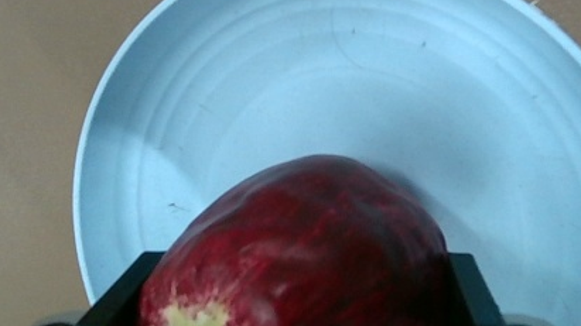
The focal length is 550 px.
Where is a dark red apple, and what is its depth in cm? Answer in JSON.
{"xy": [297, 299], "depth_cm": 11.4}
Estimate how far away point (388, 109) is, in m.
0.18
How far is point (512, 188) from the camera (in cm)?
17.3
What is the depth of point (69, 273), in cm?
24.8
